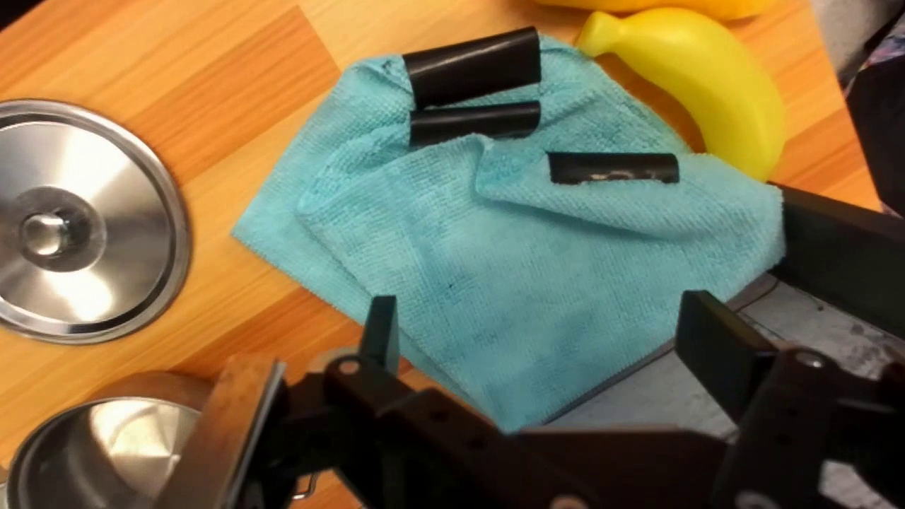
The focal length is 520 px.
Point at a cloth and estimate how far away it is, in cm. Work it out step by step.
Location: (539, 271)
Edges: (417, 366), (618, 86)
Size in the image = √((618 - 417)² + (366 - 86)²) = 345 px
True size ≈ 14.0 cm
Depth = focal length · true size / size in the image = 520 · 14.0 / 345 = 21.1 cm
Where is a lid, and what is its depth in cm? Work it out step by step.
Location: (92, 211)
Edges: (94, 114), (94, 342)
Size in the image = 342 - 114 = 228 px
True size ≈ 9.7 cm
Depth = focal length · true size / size in the image = 520 · 9.7 / 228 = 22.1 cm
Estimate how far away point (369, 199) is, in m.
0.204
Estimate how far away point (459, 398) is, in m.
0.231
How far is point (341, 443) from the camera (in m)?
0.115
